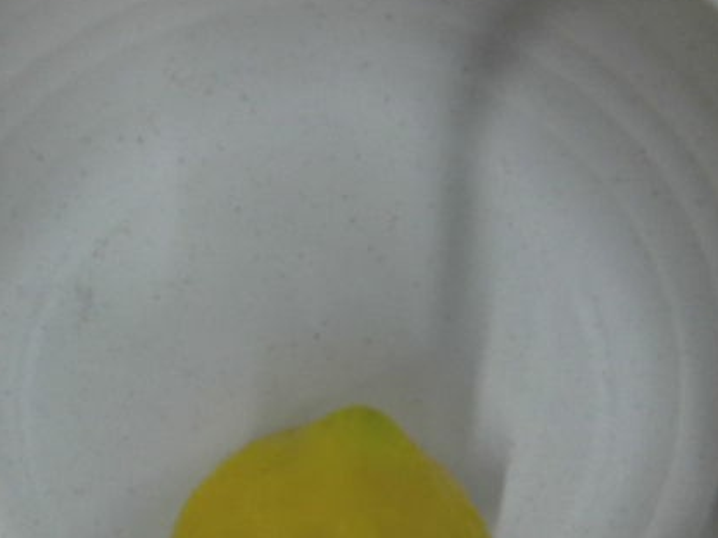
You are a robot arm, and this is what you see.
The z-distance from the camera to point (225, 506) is 133 mm.
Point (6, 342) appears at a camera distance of 148 mm.
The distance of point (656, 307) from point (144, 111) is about 101 mm.
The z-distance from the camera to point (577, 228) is 151 mm.
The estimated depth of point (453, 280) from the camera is 153 mm.
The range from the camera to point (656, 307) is 155 mm.
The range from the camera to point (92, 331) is 150 mm.
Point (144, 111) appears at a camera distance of 141 mm.
